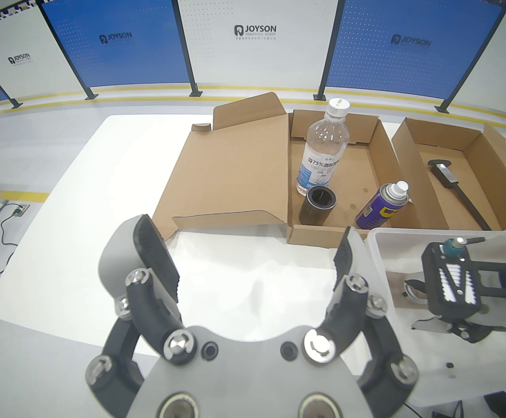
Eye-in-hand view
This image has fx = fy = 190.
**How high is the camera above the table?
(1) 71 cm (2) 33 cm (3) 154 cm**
(2)

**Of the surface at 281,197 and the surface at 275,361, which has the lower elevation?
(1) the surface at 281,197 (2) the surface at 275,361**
(1)

